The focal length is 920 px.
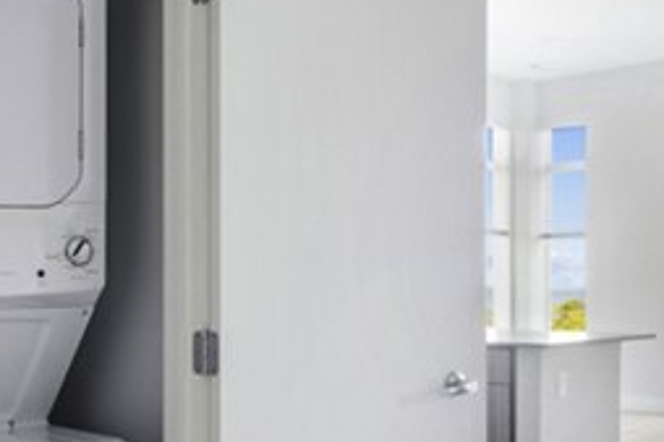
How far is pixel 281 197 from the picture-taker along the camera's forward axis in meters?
1.99

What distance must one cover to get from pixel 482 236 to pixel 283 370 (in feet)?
2.47

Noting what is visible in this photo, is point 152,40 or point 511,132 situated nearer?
point 152,40

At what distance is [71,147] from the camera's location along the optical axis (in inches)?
83.5

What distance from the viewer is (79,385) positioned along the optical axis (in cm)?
249

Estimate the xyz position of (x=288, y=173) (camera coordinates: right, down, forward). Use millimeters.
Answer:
(-86, -98, 2003)

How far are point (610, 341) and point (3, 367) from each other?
2973mm

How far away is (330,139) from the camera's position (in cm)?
209

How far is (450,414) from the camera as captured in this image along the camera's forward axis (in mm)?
2334

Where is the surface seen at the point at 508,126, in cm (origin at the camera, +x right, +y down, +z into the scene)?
(181, -96, 933)

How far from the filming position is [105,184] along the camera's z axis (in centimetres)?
231

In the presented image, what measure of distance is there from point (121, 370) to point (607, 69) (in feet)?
23.6

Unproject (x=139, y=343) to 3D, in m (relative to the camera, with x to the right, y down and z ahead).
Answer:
(-0.45, 0.30, 2.28)

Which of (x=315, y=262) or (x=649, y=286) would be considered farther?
(x=649, y=286)

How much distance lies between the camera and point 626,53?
26.2 ft

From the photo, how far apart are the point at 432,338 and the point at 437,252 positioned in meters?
0.22

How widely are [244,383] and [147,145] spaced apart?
0.69 m

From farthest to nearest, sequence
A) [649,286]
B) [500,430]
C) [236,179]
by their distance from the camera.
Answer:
[649,286] → [500,430] → [236,179]

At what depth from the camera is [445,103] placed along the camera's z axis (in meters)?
2.38

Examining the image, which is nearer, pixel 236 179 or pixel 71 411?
pixel 236 179

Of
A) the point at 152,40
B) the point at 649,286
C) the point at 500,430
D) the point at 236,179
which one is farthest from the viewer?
the point at 649,286

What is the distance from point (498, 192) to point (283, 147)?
7.55 m

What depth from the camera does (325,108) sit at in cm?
208
